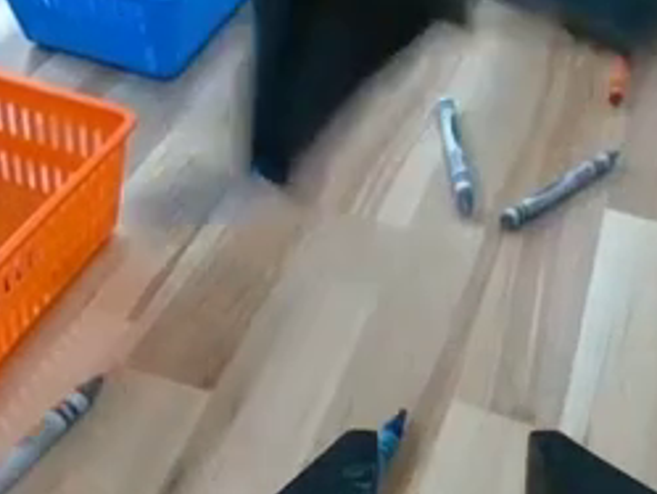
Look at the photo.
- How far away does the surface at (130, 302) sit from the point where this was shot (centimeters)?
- That's 36.6 centimeters.
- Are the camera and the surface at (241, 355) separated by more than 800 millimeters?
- nope
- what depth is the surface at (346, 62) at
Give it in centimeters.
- Roughly 25.8 centimeters.
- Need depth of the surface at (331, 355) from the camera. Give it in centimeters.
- Approximately 34.8 centimeters.
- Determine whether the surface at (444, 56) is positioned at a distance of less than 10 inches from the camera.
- nope
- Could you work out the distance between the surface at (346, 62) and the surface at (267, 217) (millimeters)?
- My estimate is 159 millimeters.
